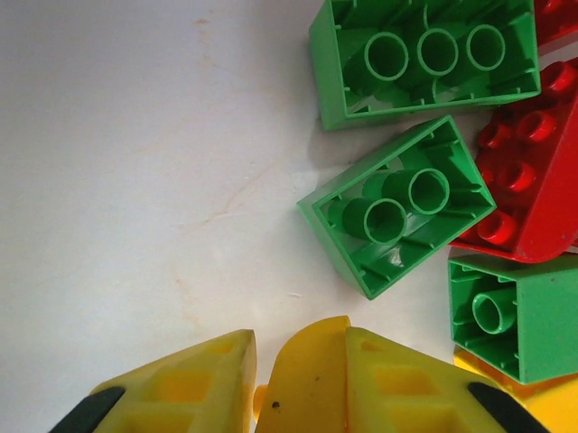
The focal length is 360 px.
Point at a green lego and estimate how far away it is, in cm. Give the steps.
Location: (392, 59)
Opposite edges: (313, 66), (536, 47)
Span in pixels = √((536 - 313)² + (66 - 47)²) = 224 px
Real span ≈ 6.5 cm
Depth = focal length × real span / span in pixels = 360 × 6.5 / 224 = 10.4 cm
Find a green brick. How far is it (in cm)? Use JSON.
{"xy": [522, 328], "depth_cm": 9.9}
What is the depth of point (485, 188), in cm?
10.2
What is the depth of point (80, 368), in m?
0.105
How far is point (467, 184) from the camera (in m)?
0.105
